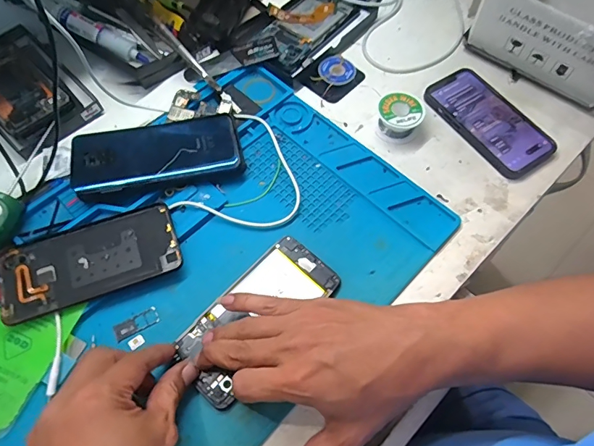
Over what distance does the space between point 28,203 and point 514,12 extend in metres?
0.570

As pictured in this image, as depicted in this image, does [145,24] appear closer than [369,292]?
No

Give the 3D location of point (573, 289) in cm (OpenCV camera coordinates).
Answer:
(22.1, 5.4, 33.5)

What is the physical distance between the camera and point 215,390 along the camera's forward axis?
34.5cm

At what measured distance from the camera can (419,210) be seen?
1.423 feet

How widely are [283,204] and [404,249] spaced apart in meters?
0.131

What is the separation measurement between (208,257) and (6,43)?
1.284 feet

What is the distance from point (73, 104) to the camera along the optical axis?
47.3 cm

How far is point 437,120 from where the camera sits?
0.497 metres

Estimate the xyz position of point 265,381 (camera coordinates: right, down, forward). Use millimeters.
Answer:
(-22, 110, 290)

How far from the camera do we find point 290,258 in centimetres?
39.8

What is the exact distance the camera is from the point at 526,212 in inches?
17.54

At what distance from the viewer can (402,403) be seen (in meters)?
0.291

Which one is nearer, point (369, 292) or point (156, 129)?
point (369, 292)

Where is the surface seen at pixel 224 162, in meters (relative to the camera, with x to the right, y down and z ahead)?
(-0.073, -0.062, 0.426)

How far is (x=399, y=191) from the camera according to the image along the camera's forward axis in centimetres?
44.3

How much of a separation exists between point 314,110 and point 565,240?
1.276 m

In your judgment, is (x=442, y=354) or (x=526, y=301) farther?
(x=526, y=301)

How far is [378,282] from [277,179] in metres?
0.152

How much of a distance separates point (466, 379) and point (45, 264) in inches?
14.69

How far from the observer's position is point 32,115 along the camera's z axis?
458mm

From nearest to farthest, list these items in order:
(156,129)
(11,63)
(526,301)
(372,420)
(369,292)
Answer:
(372,420) < (526,301) < (369,292) < (156,129) < (11,63)

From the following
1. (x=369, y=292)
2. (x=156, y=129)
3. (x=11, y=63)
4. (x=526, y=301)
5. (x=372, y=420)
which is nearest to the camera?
(x=372, y=420)
